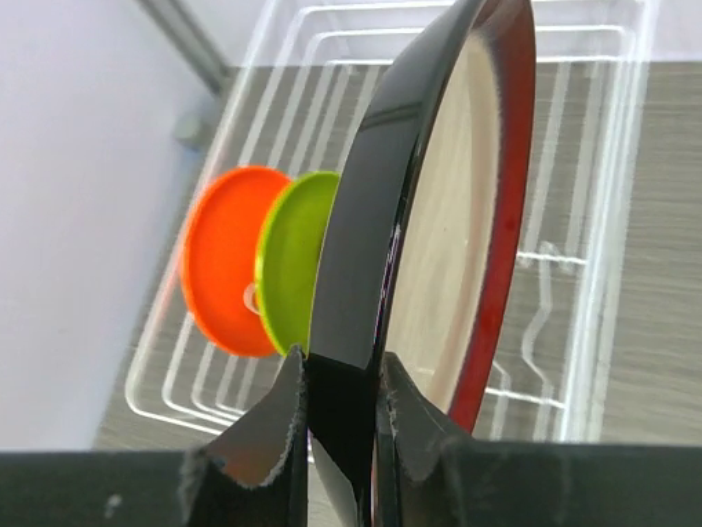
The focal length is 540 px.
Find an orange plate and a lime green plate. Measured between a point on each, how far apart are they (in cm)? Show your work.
Orange plate: at (229, 213), depth ≈ 40.4 cm
Lime green plate: at (291, 237), depth ≈ 37.3 cm
Gap across the image ≈ 5.5 cm
Depth gap = 40.4 − 37.3 = 3.1 cm
Total distance = √(gap across the image² + depth gap²) = √(5.5² + 3.1²) = 6.3 cm
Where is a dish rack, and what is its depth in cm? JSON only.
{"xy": [337, 22], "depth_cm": 51.7}
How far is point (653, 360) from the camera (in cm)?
38.9
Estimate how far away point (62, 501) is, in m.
0.032
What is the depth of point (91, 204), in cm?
50.4
